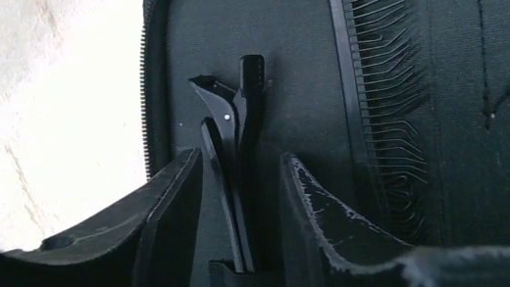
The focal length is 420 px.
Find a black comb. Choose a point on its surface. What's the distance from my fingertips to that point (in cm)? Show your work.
Where the fingertips would meet: at (239, 161), depth ≈ 14.8 cm
Black comb: at (384, 88), depth ≈ 13.6 cm
Forward = object depth − fingertip depth = 13.6 − 14.8 = -1.2 cm
Right of the fingertips ≈ 4.7 cm
Down from the fingertips ≈ -2.5 cm
Total distance = √(forward² + right² + down²) = √((-1.2)² + 4.7² + (-2.5)²) = 5.5 cm
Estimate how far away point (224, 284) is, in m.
0.158
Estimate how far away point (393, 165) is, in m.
0.135
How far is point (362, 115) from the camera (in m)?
0.139
